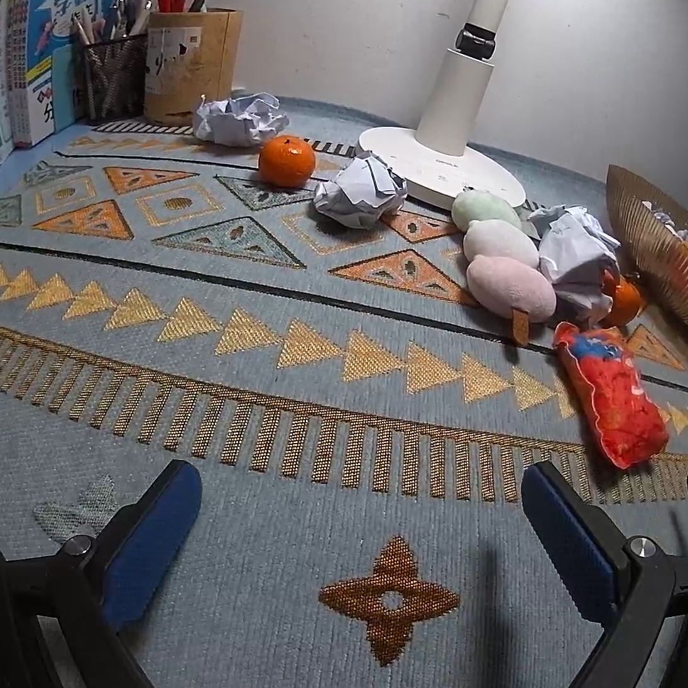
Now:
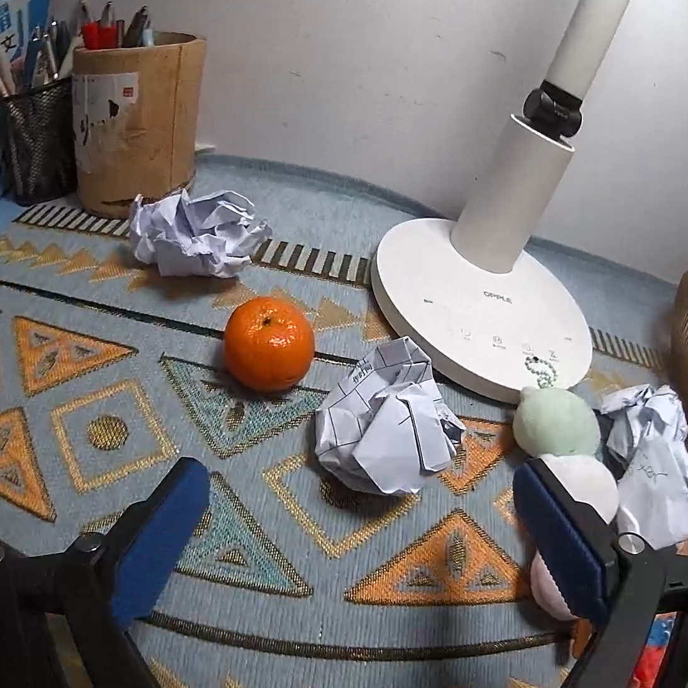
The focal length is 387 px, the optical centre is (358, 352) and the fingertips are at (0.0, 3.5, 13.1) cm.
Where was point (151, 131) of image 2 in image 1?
[206, 66]
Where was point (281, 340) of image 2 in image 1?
[294, 150]
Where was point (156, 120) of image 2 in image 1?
[211, 59]
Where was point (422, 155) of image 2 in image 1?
[393, 88]
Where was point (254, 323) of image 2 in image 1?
[278, 143]
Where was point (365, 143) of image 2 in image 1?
[353, 81]
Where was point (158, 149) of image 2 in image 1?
[210, 79]
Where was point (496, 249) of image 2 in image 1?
[445, 140]
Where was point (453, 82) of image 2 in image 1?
[412, 36]
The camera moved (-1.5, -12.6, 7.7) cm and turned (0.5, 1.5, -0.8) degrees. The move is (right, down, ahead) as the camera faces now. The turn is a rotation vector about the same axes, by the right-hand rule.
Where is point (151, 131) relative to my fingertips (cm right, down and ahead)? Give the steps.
Match in image 1: (206, 66)
Lens distortion: too large to triangulate
Depth ≈ 18.1 cm
Right of the camera ≈ -12.5 cm
Down from the camera ≈ -13.4 cm
From the fingertips = (right, down, depth) − fingertips = (-12.5, -13.4, 18.1) − (0.0, 3.5, 13.1) = (-12.5, -16.9, 5.0) cm
Between the fingers? no
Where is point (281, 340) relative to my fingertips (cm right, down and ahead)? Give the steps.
Match in image 1: (294, 150)
Lens distortion: too large to triangulate
Depth ≈ 14.8 cm
Right of the camera = (x − centre x) × depth / focal length = (281 − 358) × 14.8 / 387 = -2.9 cm
Down from the camera = (y − centre y) × depth / focal length = (340 − 352) × 14.8 / 387 = -0.5 cm
From the fingertips = (right, down, depth) − fingertips = (-2.9, -0.5, 14.8) − (0.0, 3.5, 13.1) = (-2.9, -4.0, 1.7) cm
Between the fingers? no
